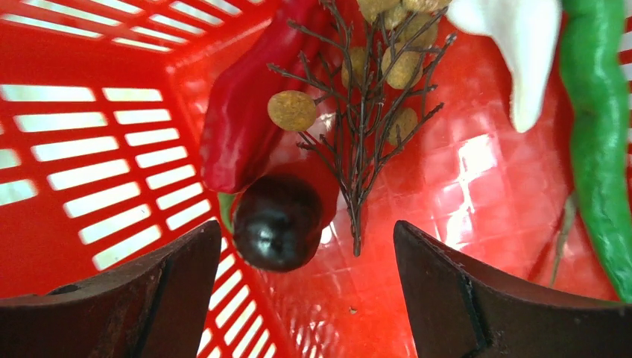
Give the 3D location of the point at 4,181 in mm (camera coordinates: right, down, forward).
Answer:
(-134, 0, 137)

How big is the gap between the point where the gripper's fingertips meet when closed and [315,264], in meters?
0.113

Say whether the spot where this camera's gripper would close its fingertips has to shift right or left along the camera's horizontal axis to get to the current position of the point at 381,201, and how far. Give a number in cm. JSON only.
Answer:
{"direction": "right", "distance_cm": 5.0}

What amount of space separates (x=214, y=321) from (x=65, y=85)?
16.7cm

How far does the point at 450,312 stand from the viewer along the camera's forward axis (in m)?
0.089

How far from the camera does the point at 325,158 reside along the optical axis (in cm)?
21.9

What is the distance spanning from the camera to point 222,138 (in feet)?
0.651

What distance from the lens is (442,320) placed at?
94 mm

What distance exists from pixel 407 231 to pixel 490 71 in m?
0.121

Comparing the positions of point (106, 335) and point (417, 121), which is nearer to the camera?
point (106, 335)

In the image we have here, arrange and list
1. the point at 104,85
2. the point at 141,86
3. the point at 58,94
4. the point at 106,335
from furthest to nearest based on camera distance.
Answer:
the point at 141,86, the point at 104,85, the point at 58,94, the point at 106,335

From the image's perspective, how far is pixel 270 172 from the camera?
0.239 metres

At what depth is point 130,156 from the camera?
193 mm

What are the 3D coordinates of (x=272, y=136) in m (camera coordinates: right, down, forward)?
(-0.030, -0.030, 0.219)

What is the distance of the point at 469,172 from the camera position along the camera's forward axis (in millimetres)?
205

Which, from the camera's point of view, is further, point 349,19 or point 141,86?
point 141,86

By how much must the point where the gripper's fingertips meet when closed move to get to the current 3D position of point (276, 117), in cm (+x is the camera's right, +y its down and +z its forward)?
(-1.6, -5.2, 1.3)

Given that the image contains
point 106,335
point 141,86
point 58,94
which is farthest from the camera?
point 141,86

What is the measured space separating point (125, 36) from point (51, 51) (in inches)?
1.41

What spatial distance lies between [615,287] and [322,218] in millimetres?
178

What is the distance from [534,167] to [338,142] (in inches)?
4.78

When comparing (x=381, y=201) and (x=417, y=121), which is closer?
(x=417, y=121)

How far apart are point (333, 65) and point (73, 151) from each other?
0.500 feet

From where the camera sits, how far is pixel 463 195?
21.0 centimetres

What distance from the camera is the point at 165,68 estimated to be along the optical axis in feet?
0.746

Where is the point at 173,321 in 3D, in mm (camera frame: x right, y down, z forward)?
(-43, 42, 96)

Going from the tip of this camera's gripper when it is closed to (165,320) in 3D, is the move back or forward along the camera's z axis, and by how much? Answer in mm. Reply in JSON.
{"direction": "back", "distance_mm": 57}
